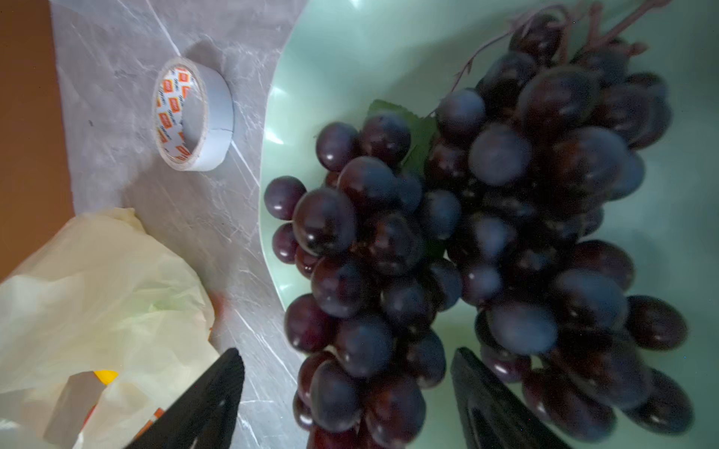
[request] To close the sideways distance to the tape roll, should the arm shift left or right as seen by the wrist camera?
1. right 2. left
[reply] 2
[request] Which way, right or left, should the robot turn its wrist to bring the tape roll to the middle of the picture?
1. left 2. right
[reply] 1
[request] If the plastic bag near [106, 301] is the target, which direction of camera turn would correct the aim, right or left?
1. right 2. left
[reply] 2
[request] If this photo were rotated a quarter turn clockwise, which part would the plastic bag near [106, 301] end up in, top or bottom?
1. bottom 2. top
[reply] 2
